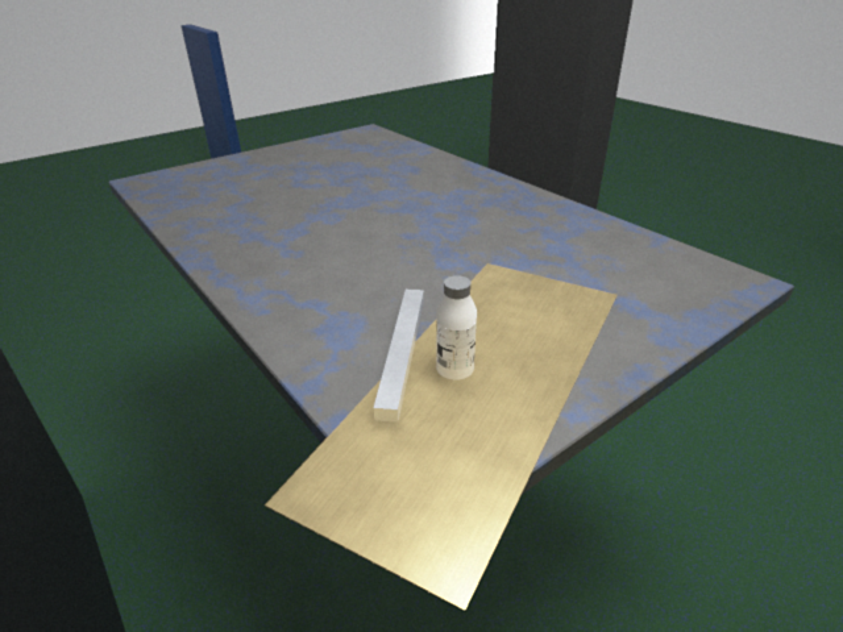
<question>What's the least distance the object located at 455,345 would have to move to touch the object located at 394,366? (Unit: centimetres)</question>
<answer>Approximately 3.3 centimeters</answer>
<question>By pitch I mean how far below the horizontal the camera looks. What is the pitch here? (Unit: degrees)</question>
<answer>Approximately 34 degrees</answer>
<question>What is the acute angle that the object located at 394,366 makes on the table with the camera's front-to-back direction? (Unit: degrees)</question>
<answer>Approximately 7 degrees</answer>
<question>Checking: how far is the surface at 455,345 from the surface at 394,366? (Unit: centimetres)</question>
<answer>Approximately 7.9 centimeters</answer>
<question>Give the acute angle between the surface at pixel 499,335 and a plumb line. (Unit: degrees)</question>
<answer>Approximately 90 degrees</answer>
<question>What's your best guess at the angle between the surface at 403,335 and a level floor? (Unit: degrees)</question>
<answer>Approximately 0 degrees</answer>
